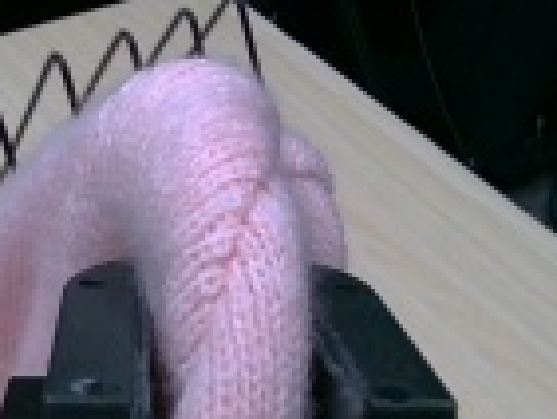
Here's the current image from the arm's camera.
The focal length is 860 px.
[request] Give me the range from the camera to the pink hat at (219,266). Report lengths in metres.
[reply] 0.09
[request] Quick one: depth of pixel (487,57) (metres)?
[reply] 1.61
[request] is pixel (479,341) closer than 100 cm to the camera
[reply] Yes
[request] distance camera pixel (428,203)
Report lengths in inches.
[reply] 23
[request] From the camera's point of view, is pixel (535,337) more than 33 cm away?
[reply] Yes
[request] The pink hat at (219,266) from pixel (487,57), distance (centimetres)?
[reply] 159
